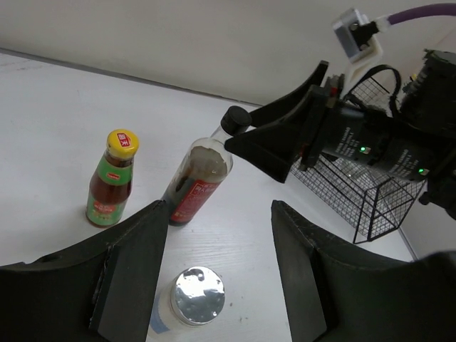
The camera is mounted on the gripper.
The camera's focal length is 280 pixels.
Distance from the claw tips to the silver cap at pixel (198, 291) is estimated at 0.171 meters.
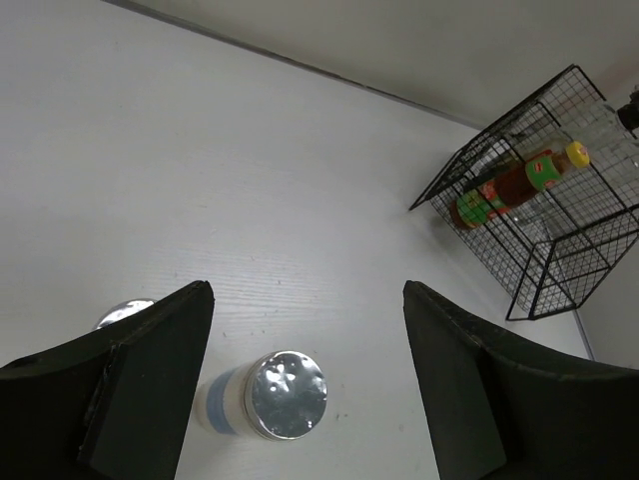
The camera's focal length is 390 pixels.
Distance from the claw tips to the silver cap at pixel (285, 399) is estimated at 0.137 meters.
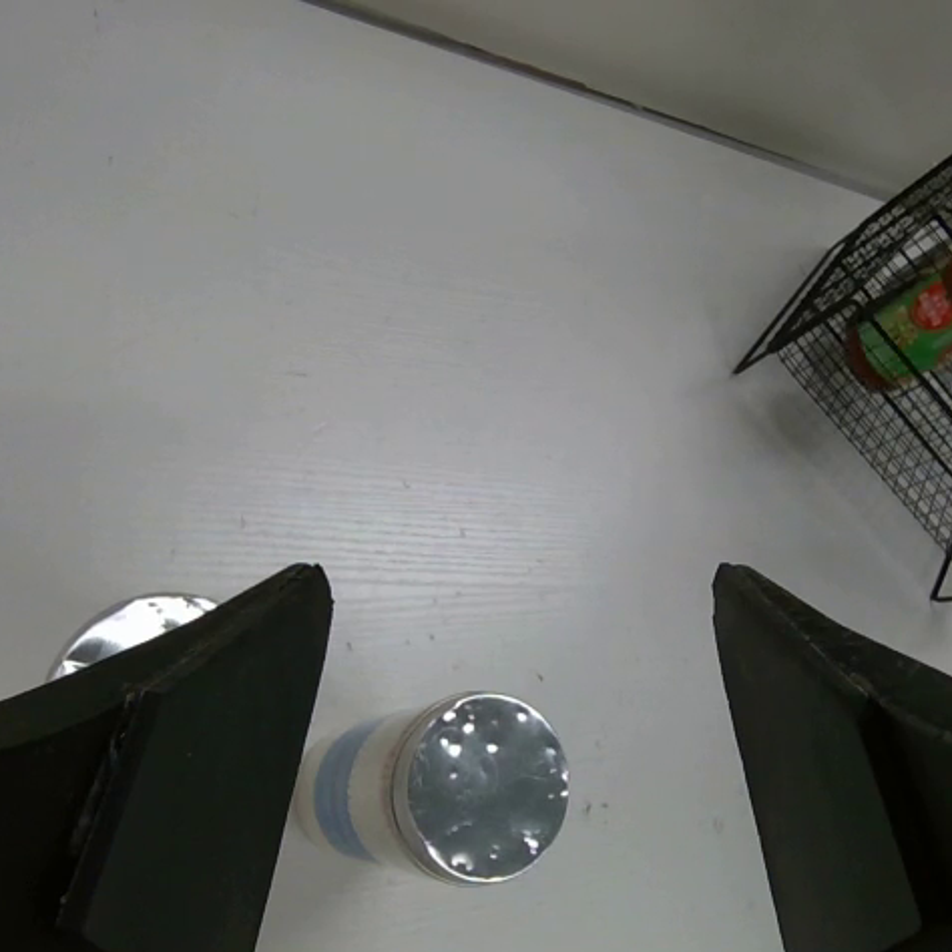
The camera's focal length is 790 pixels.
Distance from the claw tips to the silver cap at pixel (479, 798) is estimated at 0.119 meters.
